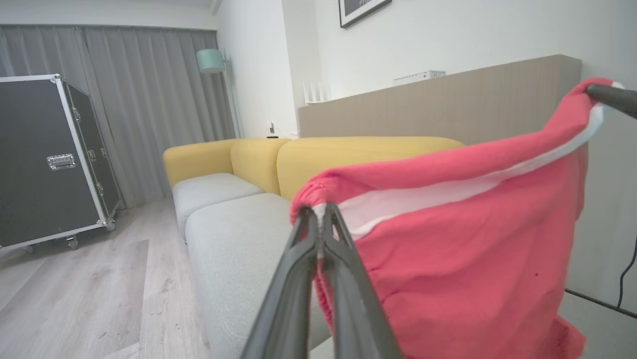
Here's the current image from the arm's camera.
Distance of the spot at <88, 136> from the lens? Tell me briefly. Close to 203 centimeters.
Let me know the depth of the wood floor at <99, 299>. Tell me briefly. 121 centimeters, roughly.
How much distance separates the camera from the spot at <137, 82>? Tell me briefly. 273 centimeters.
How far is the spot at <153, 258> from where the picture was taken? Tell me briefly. Close to 159 centimeters.
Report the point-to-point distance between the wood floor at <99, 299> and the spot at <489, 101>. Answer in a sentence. It comes to 195 centimeters.
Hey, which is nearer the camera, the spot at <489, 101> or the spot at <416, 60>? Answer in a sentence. The spot at <489, 101> is in front.
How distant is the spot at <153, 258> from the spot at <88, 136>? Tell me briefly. ~135 centimeters
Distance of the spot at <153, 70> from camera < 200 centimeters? no
